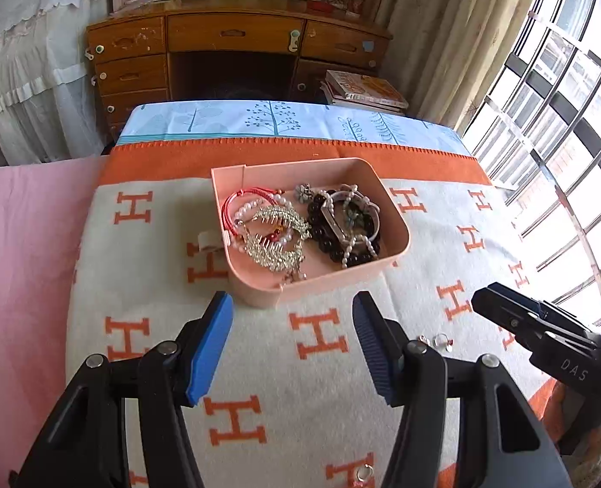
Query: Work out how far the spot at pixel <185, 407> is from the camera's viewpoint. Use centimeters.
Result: 17.2 cm
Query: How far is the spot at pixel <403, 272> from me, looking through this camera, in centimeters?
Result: 27.8 cm
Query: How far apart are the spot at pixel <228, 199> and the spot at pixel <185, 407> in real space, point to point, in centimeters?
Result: 20.2 cm
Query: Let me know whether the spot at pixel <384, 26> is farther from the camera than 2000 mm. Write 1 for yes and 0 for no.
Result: 0
